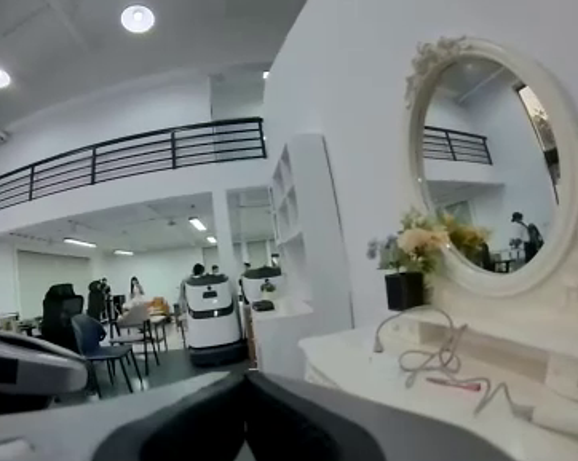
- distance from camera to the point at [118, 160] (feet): 12
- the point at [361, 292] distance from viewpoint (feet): 4
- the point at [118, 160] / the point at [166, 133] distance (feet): 3
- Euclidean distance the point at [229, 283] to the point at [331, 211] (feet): 6
